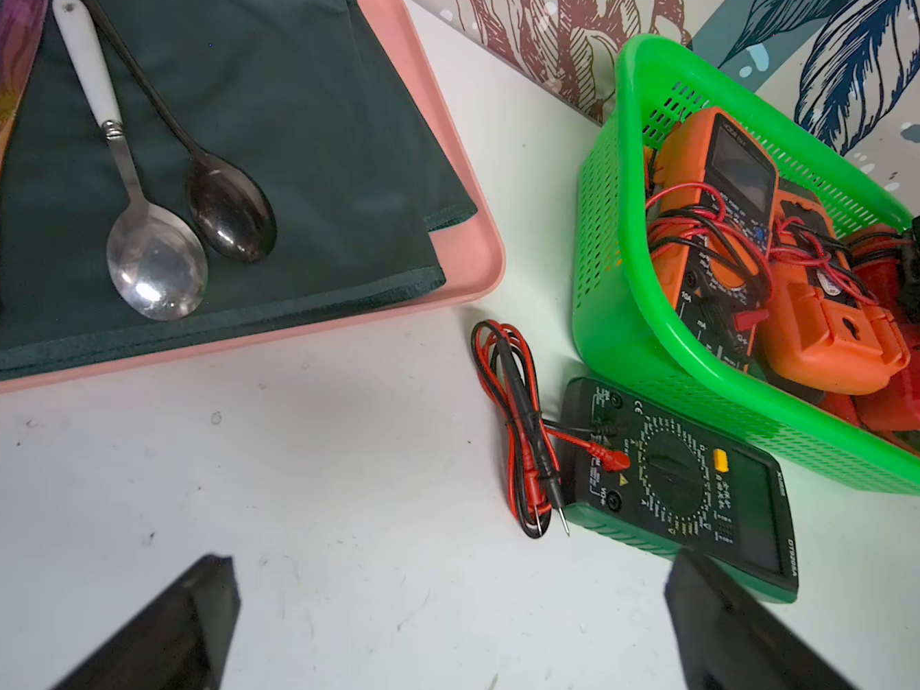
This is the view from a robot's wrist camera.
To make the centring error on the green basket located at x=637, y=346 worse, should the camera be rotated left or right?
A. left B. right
A
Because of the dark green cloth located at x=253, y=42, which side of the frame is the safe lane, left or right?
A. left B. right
B
